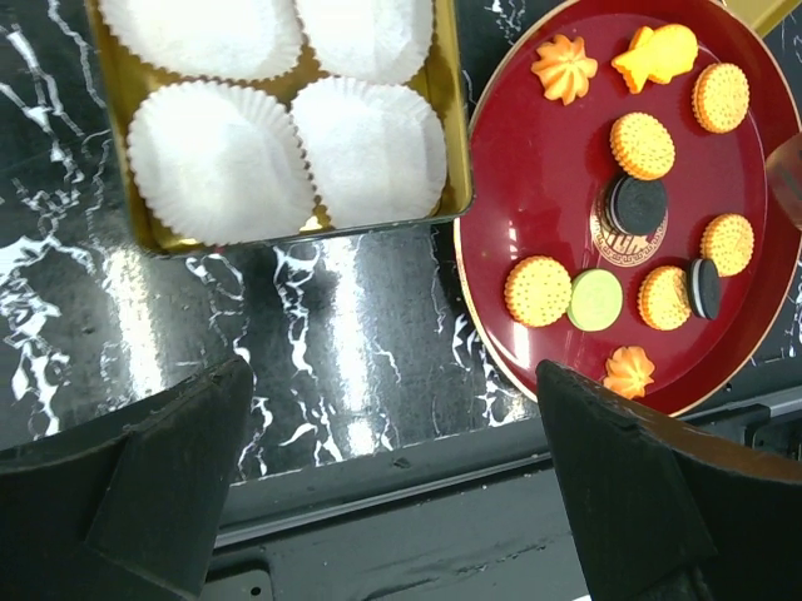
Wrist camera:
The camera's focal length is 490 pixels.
From the camera's view, to reach the paper cup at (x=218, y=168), which way must the red plate at (x=544, y=163) travel horizontally? Left
Left or right: which way does the red plate at (x=544, y=163) travel to reach the gold tin at (x=132, y=80) in this shot? Left
